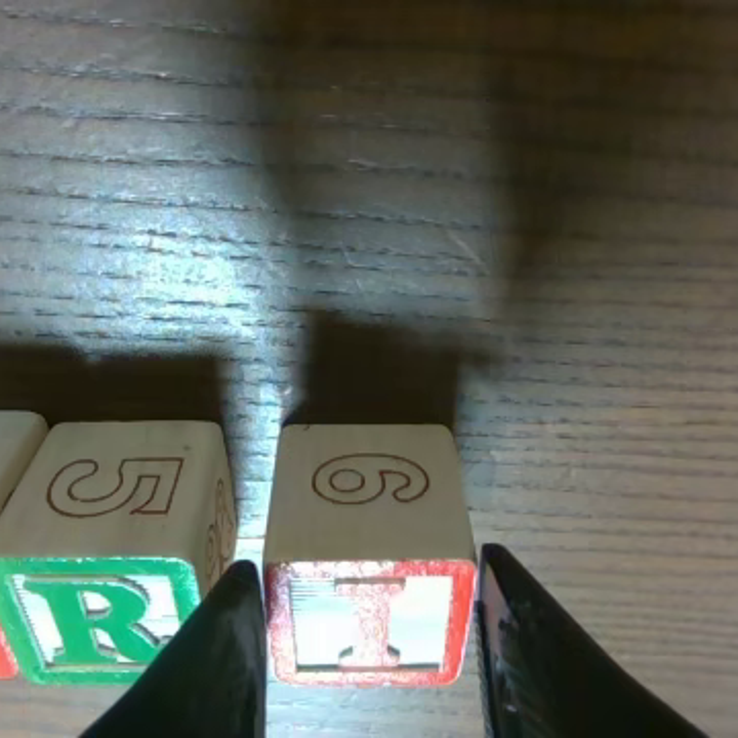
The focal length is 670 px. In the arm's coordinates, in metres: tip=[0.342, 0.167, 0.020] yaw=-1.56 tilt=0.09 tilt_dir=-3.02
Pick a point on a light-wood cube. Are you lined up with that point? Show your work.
Light-wood cube: pixel (370, 566)
Where the gripper would land: (351, 609)
Error right in the picture ~ 0.003 m
Error up in the picture ~ 0.009 m
Picture right, in the arm's axes = (cos(yaw), sin(yaw)) = (cos(-1.56), sin(-1.56)) = (0.011, -1.000)
Picture up, in the arm's axes = (-sin(yaw), cos(yaw)) = (1.000, 0.011)
Move = error right * picture right + error up * picture up = 0.003 * (0.011, -1.000) + 0.009 * (1.000, 0.011) = (0.009, -0.003) m
Goal = tip + move = (0.342, 0.167) + (0.009, -0.003) = (0.351, 0.164) m
Length of the move = sqrt(0.009**2 + (-0.003)**2) = 0.009 m
Lined up (within 0.02 m)? 0.009 < 0.02, so yes
